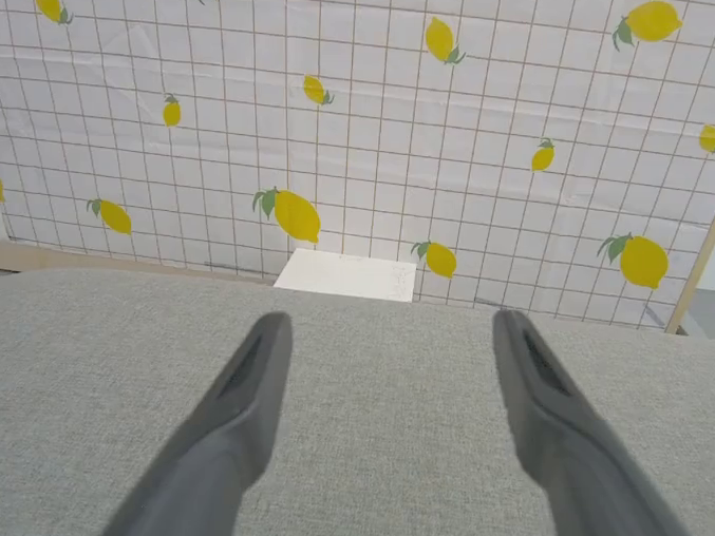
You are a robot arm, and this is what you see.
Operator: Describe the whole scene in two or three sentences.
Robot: Two dark, blurry gripper fingers reach in over a plain grey surface. Behind it stands a white backdrop with a grid pattern and yellow lemons with green leaves. A flat white piece lies at the far edge of the grey surface, near the bottom of the backdrop.
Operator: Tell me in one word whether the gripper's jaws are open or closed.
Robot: Open
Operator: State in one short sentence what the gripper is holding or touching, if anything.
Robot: The gripper is not holding anything.
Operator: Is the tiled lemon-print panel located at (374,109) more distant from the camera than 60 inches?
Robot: Nope
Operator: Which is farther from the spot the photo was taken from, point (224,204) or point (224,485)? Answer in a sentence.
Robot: Comparing point (224,485) and point (224,204), the more distant object is point (224,204).
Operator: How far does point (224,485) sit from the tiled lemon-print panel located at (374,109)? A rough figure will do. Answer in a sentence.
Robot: Taking depth into account, the tiled lemon-print panel located at (374,109) and point (224,485) are 31 inches apart.
